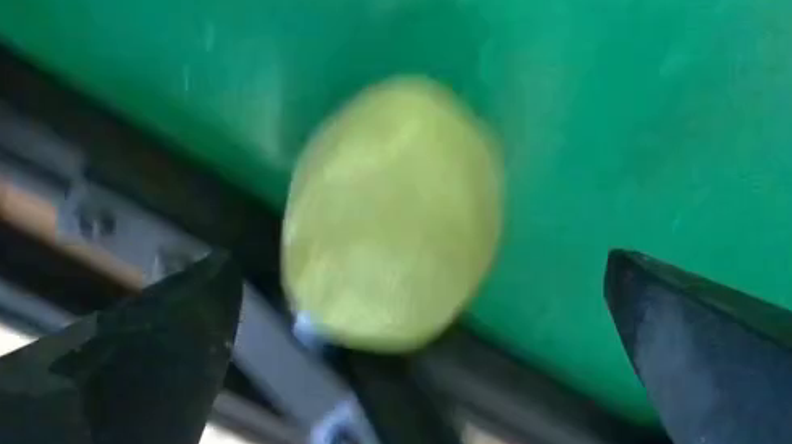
To grasp the yellow-green lime, the gripper must open about 4.5 cm.
The scene depth at the yellow-green lime is 9.8 cm.
